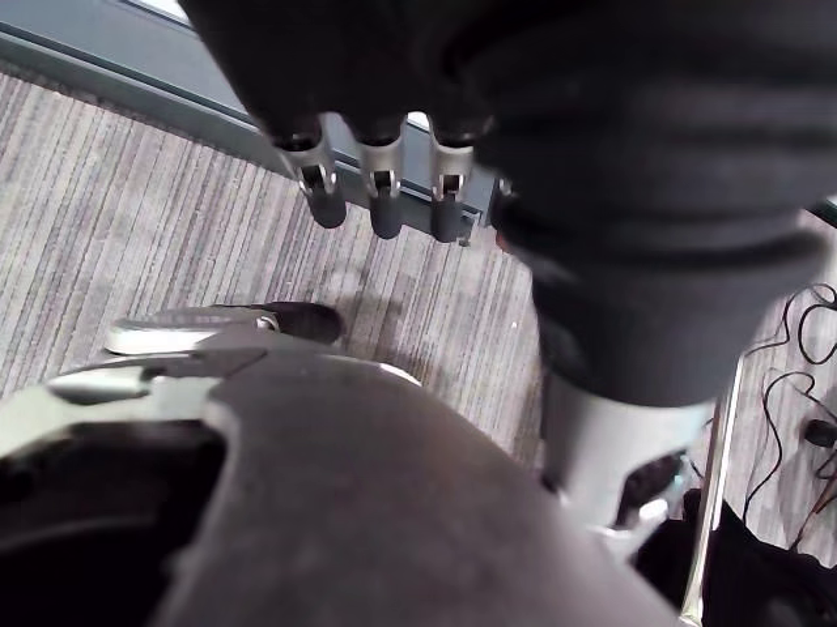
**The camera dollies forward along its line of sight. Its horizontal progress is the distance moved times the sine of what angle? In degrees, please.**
Approximately 14 deg

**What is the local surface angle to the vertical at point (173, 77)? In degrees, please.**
Approximately 85 deg

